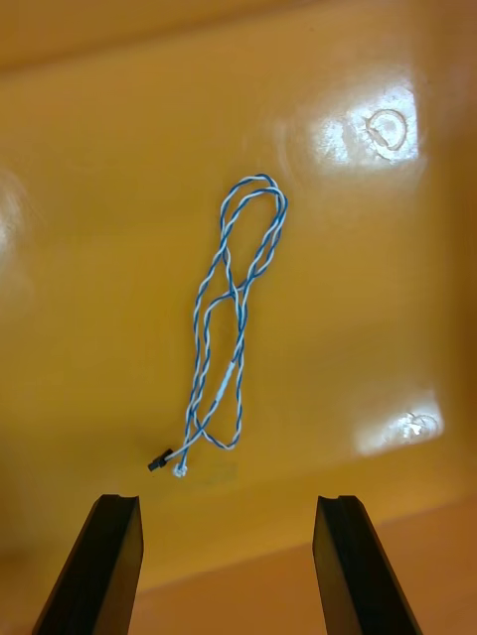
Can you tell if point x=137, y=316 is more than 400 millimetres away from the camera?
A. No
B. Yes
A
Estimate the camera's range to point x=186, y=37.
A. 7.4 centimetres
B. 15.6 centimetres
B
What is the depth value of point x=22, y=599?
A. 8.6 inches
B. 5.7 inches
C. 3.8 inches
A
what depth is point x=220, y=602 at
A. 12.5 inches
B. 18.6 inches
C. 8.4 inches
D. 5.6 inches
C
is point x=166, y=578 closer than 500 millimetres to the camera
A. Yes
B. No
A
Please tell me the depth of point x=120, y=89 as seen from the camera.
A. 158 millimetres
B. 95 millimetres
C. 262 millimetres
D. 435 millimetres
A
